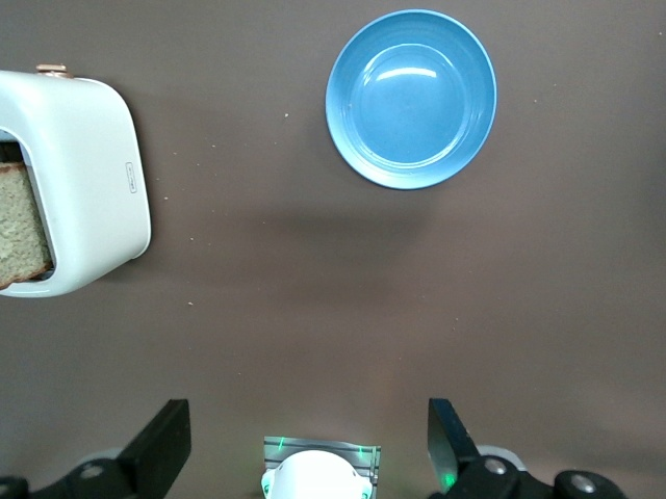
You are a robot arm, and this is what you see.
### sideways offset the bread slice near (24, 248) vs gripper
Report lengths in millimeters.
Left: 295 mm.

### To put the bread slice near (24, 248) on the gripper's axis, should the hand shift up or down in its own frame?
Up.

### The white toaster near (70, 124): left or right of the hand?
Left.

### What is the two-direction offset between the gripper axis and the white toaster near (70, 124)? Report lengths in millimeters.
Left: 256 mm / up: 170 mm.

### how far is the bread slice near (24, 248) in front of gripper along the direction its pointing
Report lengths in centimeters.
About 23.0 cm.

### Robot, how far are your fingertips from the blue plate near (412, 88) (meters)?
About 0.423 m.

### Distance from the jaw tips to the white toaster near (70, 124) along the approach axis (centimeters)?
About 24.9 cm.

